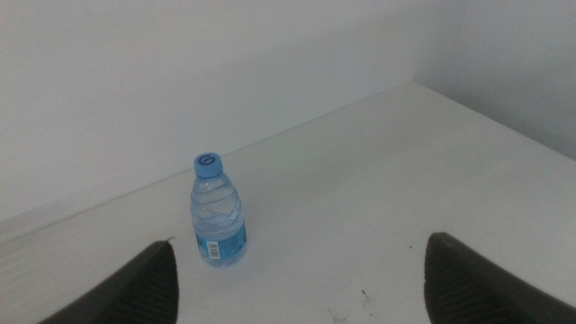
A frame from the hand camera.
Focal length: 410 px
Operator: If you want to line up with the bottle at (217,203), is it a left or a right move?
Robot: Left, as far as I can tell.
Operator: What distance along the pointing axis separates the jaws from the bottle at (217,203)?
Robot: Approximately 32.9 cm.
